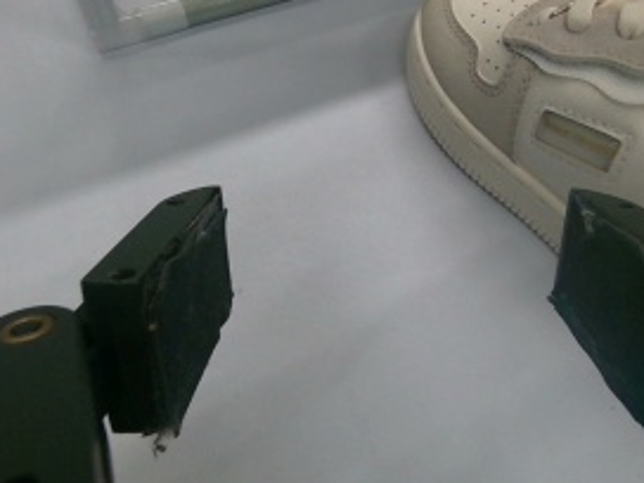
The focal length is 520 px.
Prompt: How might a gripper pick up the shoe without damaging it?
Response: The gripper should grasp the shoe firmly but gently by its sides or heel, avoiding pulling on the laces.

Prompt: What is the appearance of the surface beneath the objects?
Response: The surface is plain and is a pale greyish white.

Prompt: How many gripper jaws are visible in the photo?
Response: Two gripper jaws are visible.

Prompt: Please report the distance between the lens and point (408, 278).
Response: 16 centimetres.

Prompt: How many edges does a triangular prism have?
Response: Nine edges

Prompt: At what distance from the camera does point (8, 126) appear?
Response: 19 centimetres.

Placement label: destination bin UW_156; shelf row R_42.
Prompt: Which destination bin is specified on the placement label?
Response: The specified destination bin is UW_156.

